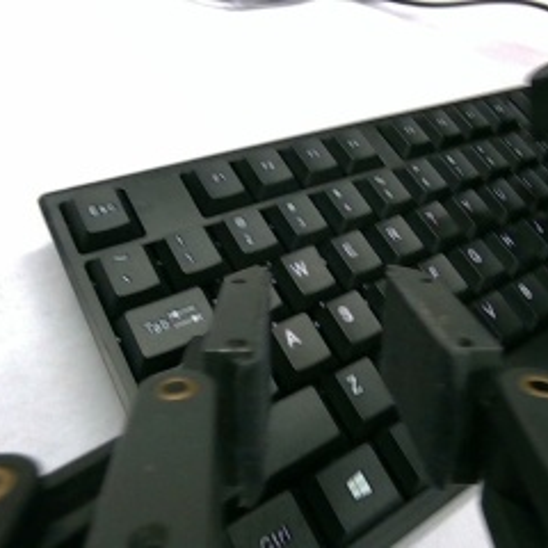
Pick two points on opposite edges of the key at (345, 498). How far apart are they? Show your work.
Real size: about 2.0 cm
Endpoints: (318, 516), (388, 472)
Size in pixels = sqrt((388 - 318)^2 + (516 - 472)^2) = 83 px
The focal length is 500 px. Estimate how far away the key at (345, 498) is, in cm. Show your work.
Depth = focal length * real size / size in pixels = 500 * 2.0 / 83 = 12.0 cm
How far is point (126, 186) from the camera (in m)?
0.154
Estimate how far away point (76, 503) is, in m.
0.064
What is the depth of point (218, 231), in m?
0.153
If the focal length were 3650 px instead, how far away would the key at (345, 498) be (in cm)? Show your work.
Depth = focal length * real size / size in pixels = 3650 * 2.0 / 83 = 88.0 cm
